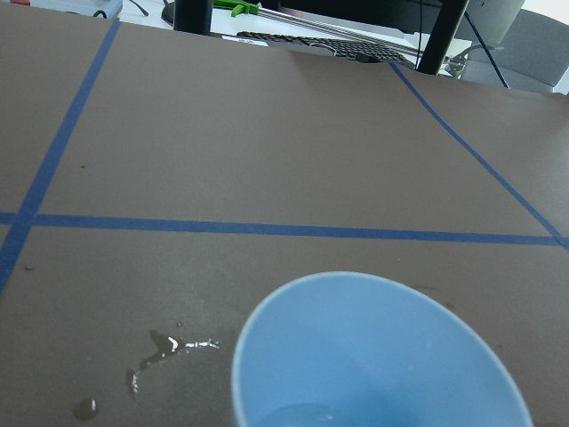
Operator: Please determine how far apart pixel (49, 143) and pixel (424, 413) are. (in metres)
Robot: ~0.290 metres
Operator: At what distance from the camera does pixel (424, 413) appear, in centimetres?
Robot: ~14.8 centimetres
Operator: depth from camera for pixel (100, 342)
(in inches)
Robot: ~7.3 inches
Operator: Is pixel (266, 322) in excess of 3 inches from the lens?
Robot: Yes
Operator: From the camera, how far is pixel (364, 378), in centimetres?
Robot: ~16.4 centimetres
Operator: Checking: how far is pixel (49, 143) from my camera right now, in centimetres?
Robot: ~29.4 centimetres
